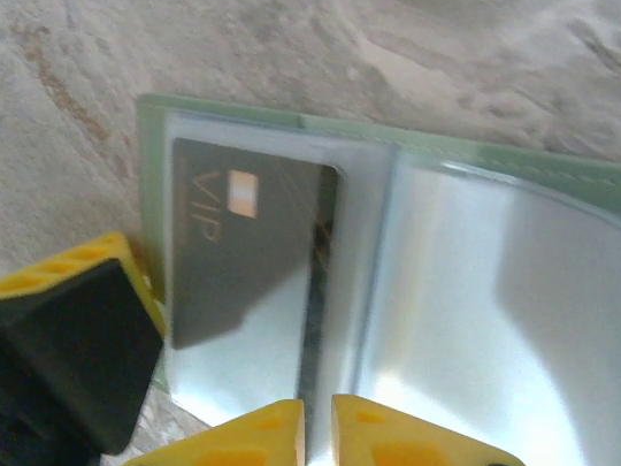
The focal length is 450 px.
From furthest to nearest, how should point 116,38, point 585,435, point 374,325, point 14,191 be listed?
point 14,191 → point 116,38 → point 374,325 → point 585,435

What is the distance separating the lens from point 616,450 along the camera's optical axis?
0.286ft

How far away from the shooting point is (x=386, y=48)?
0.330ft

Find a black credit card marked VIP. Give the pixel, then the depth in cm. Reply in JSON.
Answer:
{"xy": [245, 242], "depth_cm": 12.5}

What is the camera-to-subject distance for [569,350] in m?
0.09

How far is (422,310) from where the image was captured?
106 mm

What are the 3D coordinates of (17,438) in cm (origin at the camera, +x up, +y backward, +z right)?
(-5.0, -10.6, -7.1)

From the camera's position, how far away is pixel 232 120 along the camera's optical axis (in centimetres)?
12.8

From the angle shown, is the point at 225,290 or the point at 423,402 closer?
the point at 423,402

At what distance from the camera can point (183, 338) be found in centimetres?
14.7

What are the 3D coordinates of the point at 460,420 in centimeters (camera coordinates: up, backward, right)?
(-4.5, -10.5, 3.6)

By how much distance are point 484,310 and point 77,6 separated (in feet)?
0.54

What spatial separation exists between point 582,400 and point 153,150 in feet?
0.45

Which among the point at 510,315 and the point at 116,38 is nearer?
the point at 510,315

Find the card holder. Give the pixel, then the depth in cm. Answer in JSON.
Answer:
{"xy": [496, 305], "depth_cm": 9.7}

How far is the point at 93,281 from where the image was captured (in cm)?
11.9

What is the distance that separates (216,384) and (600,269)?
0.362ft

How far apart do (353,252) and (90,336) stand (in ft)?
0.24

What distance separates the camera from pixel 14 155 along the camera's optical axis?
0.20 m
